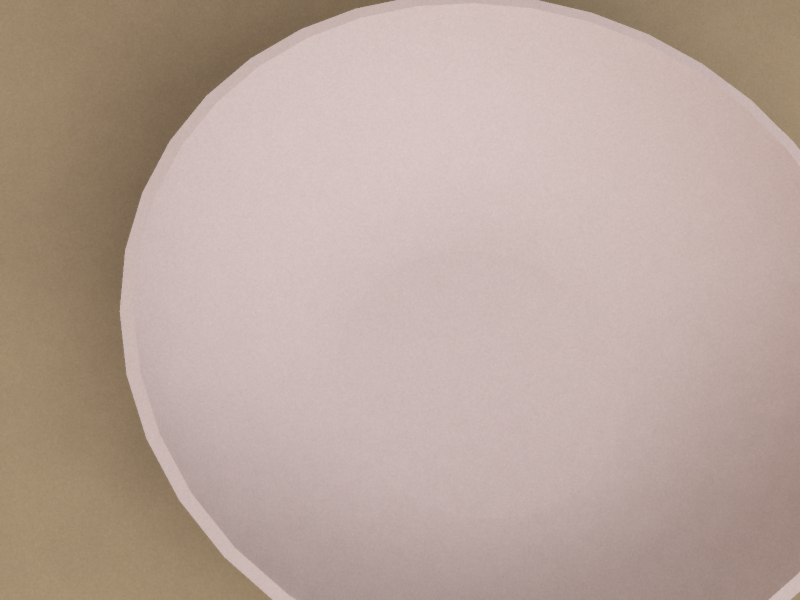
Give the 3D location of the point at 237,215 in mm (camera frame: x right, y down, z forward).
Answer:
(-40, -21, 406)

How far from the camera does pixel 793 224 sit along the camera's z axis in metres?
0.412

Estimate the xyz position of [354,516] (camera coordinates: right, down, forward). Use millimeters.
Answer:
(-11, 51, 391)

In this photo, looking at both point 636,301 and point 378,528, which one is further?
point 636,301

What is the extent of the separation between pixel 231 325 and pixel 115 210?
51 millimetres

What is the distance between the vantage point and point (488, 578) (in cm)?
38.6

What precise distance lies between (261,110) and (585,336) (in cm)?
10.1

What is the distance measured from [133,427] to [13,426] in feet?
0.093

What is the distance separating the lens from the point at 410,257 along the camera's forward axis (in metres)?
0.427

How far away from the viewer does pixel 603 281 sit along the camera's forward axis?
43.2 centimetres

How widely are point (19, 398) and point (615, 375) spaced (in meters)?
0.149

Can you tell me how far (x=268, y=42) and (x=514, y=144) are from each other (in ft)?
0.252

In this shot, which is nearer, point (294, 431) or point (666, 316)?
point (294, 431)

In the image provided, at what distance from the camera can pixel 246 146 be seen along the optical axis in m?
0.406

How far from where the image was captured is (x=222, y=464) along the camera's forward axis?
37.4cm

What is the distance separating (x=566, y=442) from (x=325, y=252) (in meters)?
0.078

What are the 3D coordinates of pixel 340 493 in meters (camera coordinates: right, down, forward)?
(-0.014, 0.046, 0.394)

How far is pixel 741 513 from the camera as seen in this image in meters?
0.389

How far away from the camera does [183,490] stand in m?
0.347

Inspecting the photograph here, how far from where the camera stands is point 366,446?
0.401 meters
